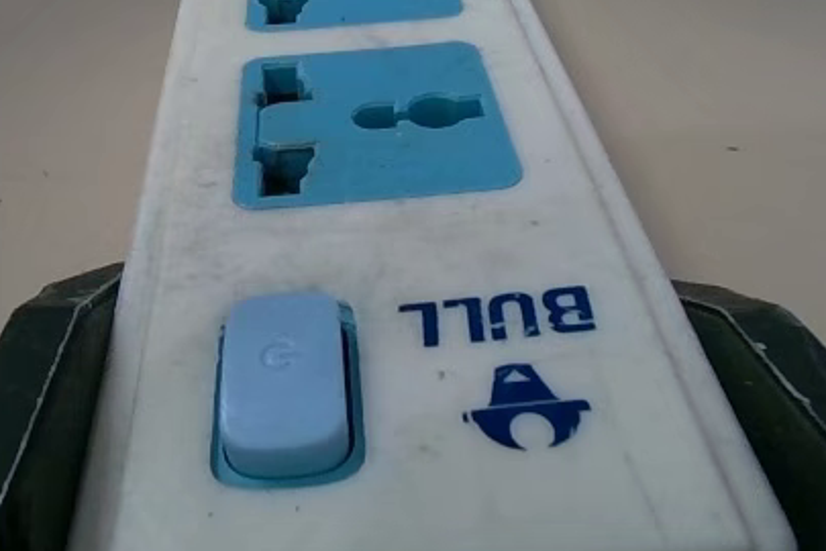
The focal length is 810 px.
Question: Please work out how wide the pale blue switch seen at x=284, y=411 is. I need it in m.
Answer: About 0.010 metres

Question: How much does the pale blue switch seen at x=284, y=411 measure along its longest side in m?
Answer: About 0.016 metres

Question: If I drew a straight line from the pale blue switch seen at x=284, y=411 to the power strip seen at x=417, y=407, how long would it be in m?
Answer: About 0.011 metres

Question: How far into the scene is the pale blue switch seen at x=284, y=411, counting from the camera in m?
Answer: About 0.064 metres

